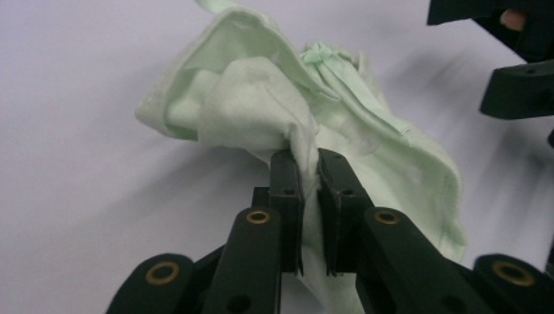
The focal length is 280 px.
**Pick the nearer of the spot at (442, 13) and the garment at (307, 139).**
garment at (307, 139)

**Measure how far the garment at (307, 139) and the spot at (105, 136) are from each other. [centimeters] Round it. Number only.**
10

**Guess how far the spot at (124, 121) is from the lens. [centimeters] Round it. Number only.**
14

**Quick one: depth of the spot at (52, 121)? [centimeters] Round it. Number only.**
13

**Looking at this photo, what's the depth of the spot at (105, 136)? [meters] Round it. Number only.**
0.13

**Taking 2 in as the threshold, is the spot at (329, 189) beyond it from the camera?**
Yes

